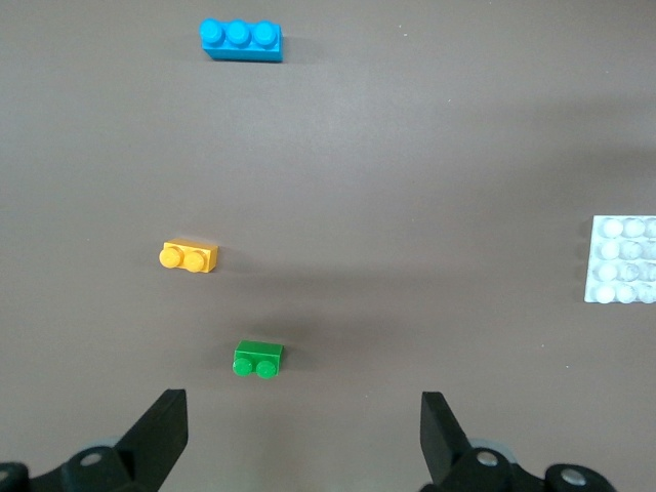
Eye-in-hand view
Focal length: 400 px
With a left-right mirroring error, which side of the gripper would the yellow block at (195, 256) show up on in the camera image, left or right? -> right
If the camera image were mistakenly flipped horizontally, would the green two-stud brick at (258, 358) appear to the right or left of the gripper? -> right
